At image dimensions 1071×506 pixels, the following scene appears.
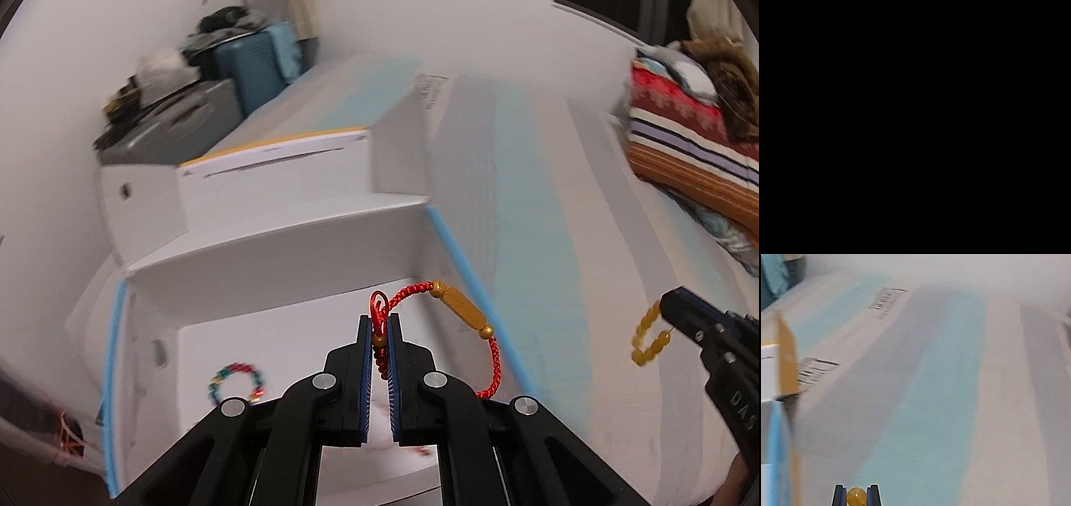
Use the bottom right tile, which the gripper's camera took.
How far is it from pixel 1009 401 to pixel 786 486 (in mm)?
475

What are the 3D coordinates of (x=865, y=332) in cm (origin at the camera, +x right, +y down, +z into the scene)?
(-14.9, -14.6, 77.8)

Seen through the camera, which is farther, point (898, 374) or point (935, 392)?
point (898, 374)

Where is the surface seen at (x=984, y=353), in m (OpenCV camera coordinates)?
(0.195, -0.078, 0.721)

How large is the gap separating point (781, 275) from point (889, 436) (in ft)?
3.49

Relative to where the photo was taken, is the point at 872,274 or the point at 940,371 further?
the point at 872,274

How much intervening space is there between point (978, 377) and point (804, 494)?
1.512 feet

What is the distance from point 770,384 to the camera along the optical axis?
0.49 meters

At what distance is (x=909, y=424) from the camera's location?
454mm

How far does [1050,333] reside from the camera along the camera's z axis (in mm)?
894

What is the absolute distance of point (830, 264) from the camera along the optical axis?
120.4 centimetres

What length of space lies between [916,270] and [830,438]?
97.0 cm

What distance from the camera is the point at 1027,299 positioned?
42.61 inches

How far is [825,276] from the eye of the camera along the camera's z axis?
117.1 cm

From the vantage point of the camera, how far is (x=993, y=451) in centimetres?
41.9

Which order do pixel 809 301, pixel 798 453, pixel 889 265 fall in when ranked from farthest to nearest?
pixel 889 265 > pixel 809 301 > pixel 798 453

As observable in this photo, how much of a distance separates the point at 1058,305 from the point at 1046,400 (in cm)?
71.5

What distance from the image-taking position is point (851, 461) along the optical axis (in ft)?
1.21

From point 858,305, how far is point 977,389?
58.9 centimetres

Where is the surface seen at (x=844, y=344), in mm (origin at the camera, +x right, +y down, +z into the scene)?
(-195, -102, 708)

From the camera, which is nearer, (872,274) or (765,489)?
(765,489)

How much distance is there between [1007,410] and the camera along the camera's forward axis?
1.728 ft

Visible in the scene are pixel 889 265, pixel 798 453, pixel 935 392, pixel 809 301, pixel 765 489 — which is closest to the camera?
pixel 765 489
